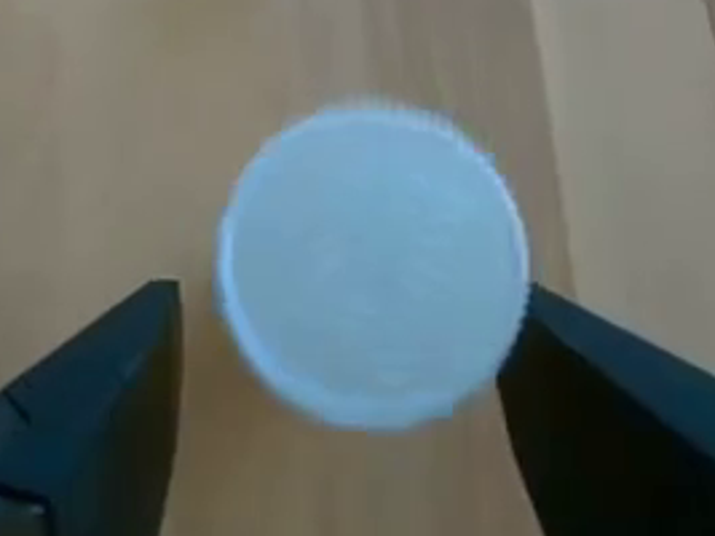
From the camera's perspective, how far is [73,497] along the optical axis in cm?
6.5

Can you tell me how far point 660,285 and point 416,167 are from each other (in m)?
0.077

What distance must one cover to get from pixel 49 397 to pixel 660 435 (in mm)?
50

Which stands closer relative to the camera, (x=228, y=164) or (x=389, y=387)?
(x=389, y=387)

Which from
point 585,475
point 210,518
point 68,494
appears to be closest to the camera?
point 68,494

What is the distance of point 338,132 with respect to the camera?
0.073 m

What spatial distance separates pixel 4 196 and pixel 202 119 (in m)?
0.031

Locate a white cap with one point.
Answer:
[376,269]

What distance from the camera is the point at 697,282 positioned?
13.9cm

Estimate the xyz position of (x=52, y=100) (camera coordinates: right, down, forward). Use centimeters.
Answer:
(-4.6, -2.5, 12.6)

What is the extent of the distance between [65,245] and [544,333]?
0.228 ft

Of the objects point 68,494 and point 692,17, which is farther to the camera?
point 692,17

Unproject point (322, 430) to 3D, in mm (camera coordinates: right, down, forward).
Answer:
(-5, 23, 127)

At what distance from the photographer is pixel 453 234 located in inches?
2.89

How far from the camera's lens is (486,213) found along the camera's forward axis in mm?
74

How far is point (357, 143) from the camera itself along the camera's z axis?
0.073 metres

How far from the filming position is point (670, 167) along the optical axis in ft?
0.461

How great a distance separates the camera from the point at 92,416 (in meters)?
0.071
